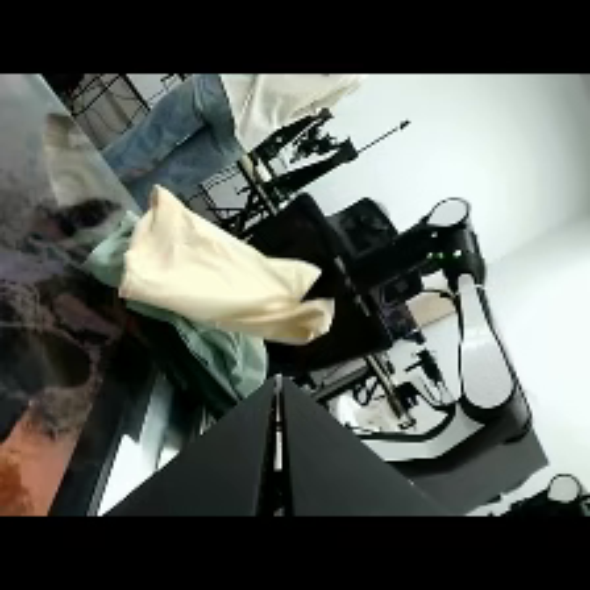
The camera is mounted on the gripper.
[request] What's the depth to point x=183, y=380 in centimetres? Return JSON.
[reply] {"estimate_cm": 94.6}
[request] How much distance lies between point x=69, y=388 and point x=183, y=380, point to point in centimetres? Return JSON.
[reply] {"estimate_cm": 26.6}
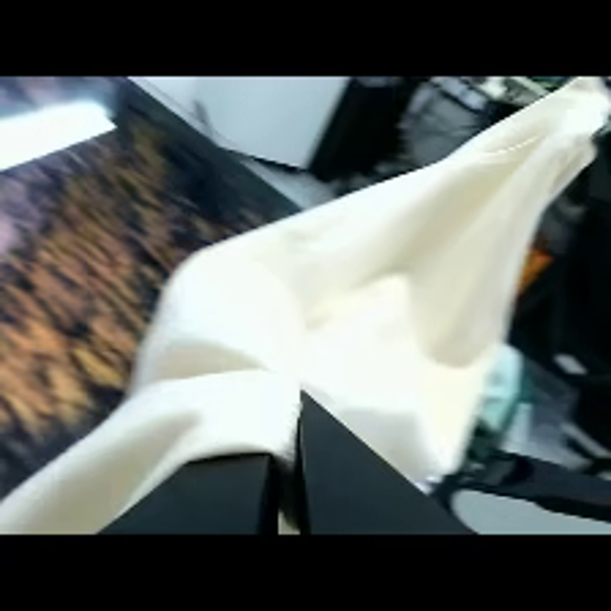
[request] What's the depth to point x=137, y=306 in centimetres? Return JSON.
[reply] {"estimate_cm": 85.3}
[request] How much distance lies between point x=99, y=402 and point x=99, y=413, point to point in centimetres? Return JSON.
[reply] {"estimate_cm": 1.4}
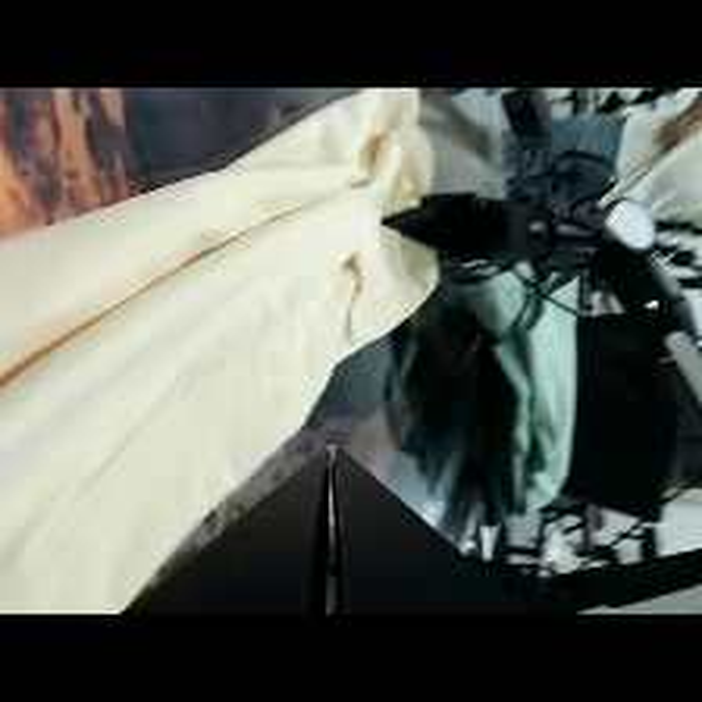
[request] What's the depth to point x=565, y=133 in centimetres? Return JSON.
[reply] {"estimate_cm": 237.7}
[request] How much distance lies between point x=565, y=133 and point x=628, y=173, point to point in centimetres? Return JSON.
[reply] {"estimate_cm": 23.4}
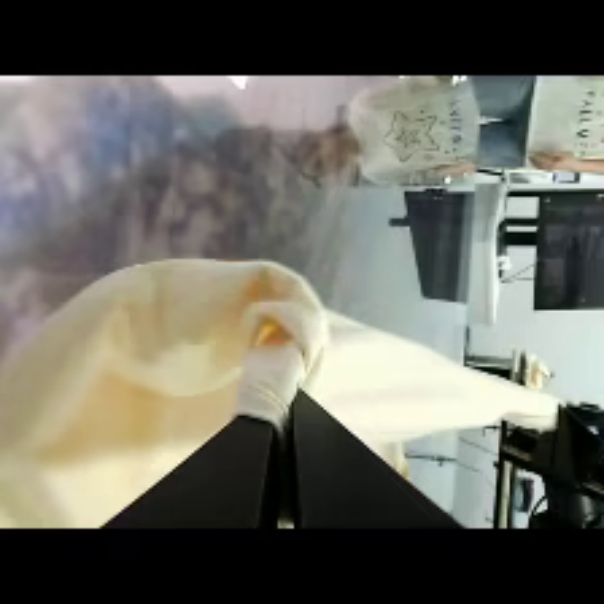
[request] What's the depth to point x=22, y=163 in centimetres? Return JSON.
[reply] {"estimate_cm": 23.9}
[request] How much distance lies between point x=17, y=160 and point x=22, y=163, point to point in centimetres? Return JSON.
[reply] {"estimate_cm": 0.2}
